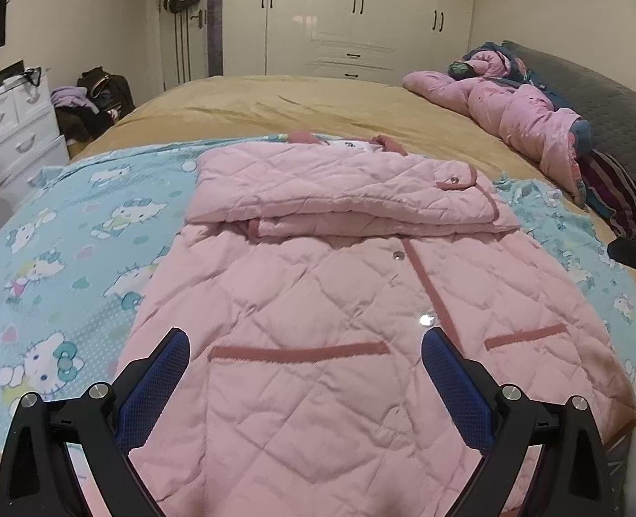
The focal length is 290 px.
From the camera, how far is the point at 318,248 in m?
0.324

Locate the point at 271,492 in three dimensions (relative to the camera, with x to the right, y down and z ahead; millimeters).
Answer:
(-28, 150, 136)

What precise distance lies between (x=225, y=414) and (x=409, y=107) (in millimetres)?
1329

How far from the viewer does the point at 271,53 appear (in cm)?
207.2

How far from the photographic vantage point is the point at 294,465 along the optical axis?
152 millimetres

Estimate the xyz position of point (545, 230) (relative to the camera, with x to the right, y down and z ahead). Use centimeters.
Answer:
(45.9, -5.3, 43.9)

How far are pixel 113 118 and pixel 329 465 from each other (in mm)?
2014

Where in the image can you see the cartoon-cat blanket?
(40,255)

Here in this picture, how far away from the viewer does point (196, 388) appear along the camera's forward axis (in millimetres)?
180

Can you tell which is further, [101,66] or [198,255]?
[101,66]

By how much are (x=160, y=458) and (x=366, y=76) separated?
2.909m

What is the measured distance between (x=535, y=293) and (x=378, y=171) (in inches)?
10.81

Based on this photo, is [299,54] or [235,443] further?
[299,54]

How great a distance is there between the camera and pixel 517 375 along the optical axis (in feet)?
0.679

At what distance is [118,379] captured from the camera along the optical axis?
2.62 inches

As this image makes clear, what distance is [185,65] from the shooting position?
90.21 inches

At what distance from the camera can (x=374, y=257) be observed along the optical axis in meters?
0.326
